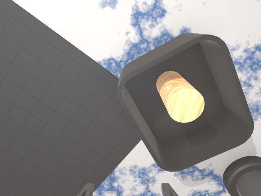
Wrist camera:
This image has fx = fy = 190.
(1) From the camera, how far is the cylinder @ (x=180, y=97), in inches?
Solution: I'd say 7.9 in.
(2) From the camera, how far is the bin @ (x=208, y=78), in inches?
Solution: I'd say 11.2 in.
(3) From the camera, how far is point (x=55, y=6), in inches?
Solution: I'd say 9.9 in.
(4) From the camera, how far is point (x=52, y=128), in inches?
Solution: I'd say 12.4 in.
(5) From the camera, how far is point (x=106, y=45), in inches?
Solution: I'd say 10.6 in.
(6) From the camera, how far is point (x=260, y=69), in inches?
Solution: I'd say 11.2 in.
